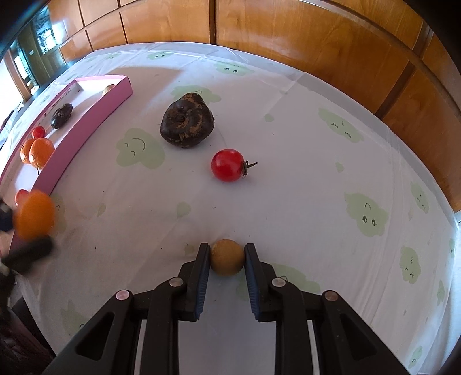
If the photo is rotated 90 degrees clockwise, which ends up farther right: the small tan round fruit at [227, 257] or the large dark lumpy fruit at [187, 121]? the large dark lumpy fruit
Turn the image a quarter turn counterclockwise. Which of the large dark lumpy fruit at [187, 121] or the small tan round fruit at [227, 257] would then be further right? the small tan round fruit
